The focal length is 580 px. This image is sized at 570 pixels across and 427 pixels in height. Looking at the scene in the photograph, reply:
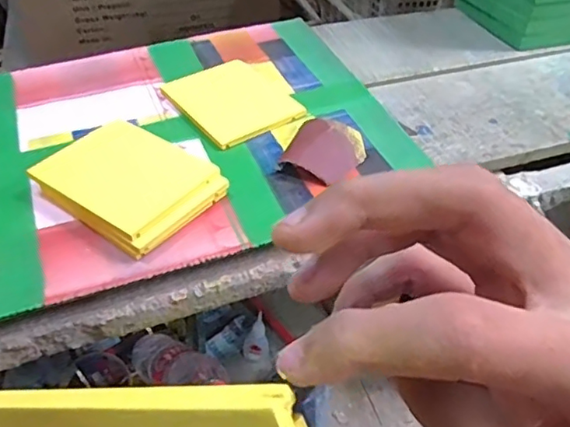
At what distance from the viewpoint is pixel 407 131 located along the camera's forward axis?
633 millimetres

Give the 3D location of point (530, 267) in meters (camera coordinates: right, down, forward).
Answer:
(0.058, 0.013, 0.136)

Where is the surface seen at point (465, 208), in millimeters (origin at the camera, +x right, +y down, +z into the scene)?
(41, -1, 133)

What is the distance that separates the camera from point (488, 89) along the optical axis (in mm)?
704

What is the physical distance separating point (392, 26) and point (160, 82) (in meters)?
0.369

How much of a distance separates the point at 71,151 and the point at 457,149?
0.391 meters

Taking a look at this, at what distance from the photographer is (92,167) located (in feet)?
1.756

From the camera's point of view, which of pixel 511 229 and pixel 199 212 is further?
pixel 199 212

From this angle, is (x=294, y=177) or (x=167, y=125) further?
(x=167, y=125)

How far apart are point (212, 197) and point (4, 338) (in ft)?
0.675

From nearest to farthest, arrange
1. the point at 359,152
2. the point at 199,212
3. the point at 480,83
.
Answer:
the point at 199,212, the point at 359,152, the point at 480,83

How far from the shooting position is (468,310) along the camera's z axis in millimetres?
118

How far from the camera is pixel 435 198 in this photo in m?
0.135

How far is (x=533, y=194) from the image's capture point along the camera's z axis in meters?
0.586

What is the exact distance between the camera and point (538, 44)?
0.768 m

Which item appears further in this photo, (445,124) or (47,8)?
(47,8)

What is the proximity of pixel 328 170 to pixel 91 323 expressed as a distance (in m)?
0.257

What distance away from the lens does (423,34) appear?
83.0 centimetres

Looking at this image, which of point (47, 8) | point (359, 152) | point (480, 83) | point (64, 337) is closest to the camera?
point (64, 337)

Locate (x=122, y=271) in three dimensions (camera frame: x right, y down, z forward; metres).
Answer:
(-0.132, 0.048, 0.473)

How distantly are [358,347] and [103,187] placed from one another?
43.7cm

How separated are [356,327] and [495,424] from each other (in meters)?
0.039

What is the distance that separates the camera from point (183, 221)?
509 mm
